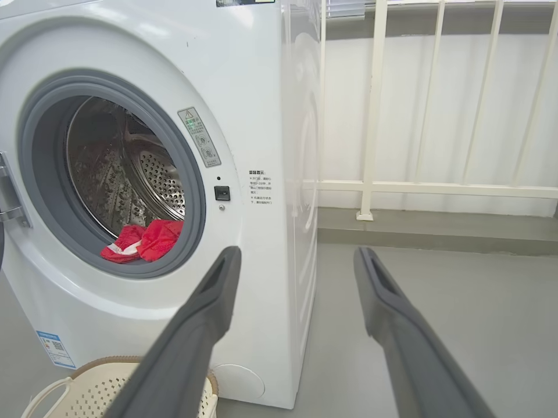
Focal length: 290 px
depth to point (505, 214): 130 centimeters
range to point (150, 72): 38 centimeters
camera proximity point (291, 330) vs point (411, 215): point (291, 330)
estimated depth of point (80, 242): 52 centimeters
depth at point (329, 277): 101 centimeters
depth at point (468, 120): 118 centimeters
